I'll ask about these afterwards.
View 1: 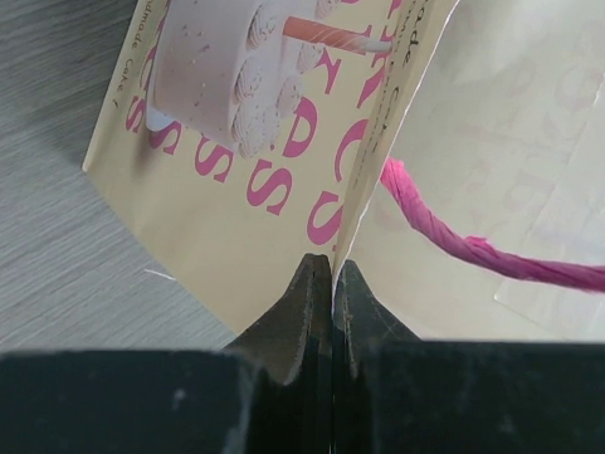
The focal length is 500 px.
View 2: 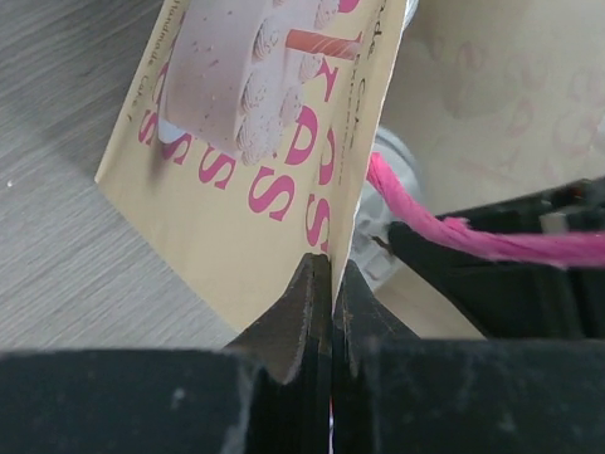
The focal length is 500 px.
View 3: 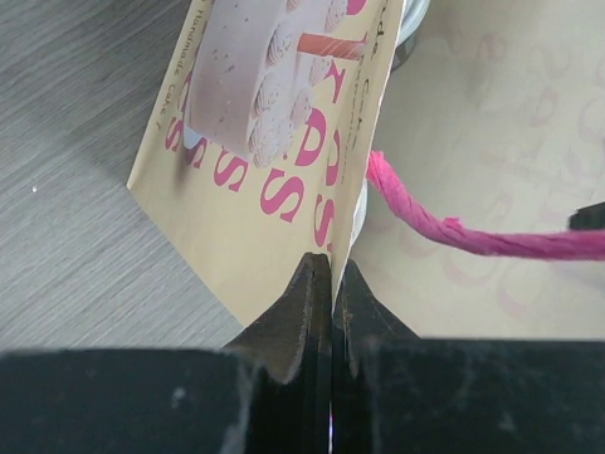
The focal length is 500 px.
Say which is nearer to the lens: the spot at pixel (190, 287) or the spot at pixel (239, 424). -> the spot at pixel (239, 424)
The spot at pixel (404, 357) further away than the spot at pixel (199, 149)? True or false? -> false
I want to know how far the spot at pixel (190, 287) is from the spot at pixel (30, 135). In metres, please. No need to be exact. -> 0.15 m
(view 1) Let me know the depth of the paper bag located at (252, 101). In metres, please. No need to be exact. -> 0.17 m
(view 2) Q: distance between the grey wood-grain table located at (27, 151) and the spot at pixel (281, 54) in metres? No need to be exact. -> 0.19 m
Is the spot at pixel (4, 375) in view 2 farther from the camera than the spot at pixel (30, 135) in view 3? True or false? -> false
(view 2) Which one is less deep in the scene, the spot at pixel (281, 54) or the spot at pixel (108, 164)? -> the spot at pixel (281, 54)
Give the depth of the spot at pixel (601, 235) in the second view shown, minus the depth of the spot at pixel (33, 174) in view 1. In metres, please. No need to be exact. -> -0.15 m
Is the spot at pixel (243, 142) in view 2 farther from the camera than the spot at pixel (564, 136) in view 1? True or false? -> false
